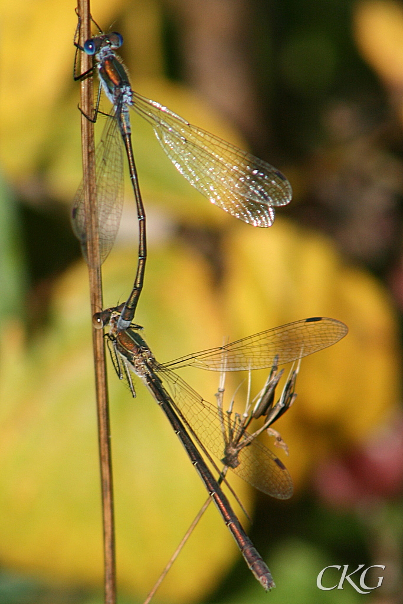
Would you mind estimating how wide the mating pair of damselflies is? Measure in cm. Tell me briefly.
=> Maybe 2.9 cm.
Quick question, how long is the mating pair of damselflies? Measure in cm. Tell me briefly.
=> Somewhere around 6.9 cm.
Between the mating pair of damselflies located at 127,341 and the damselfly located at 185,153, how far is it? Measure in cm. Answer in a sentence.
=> That's roughly 3.1 cm.
